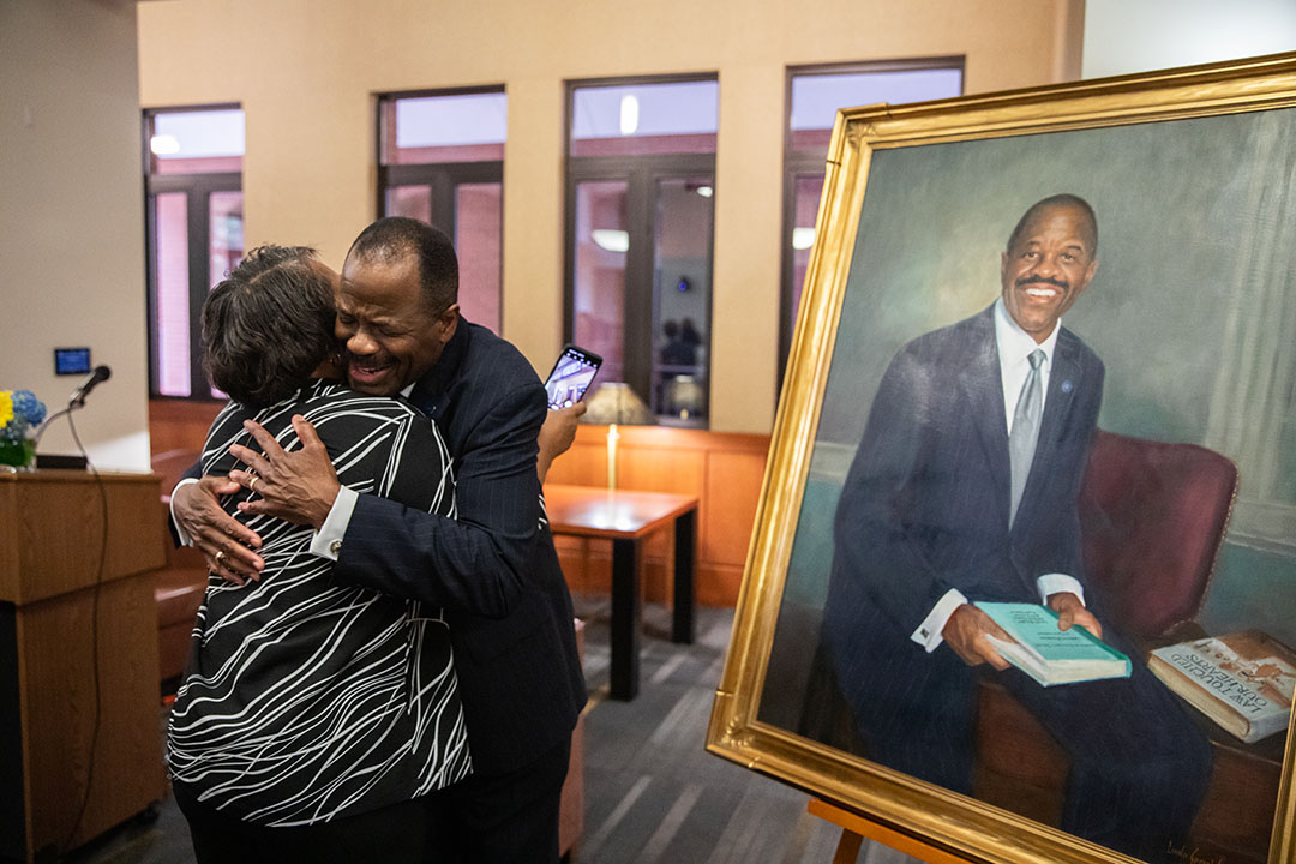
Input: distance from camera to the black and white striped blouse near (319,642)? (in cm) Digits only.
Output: 161.9
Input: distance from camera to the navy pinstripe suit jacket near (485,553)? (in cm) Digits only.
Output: 164.1
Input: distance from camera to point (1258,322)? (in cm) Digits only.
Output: 175.4
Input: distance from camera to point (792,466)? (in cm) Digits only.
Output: 218.8
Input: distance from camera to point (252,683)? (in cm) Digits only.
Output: 160.9
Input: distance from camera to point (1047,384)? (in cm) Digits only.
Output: 194.2
